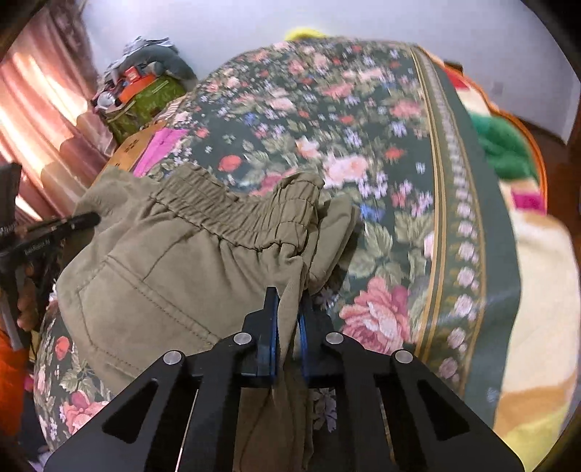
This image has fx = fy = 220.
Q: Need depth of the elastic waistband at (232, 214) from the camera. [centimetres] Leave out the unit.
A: 17.7
